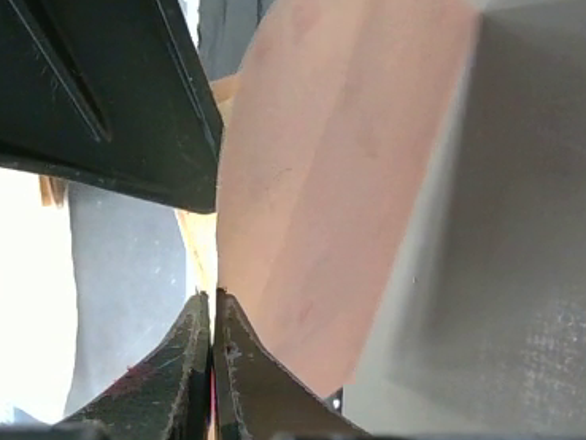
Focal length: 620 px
The z-distance from the camera to the spot at pixel x=531, y=107 is 23.4 cm.
As far as I can tell, the spot at pixel x=46, y=191 is 46.1 cm from the camera.
The camera's distance to the spot at pixel x=408, y=385 comes out to 28.1 cm.
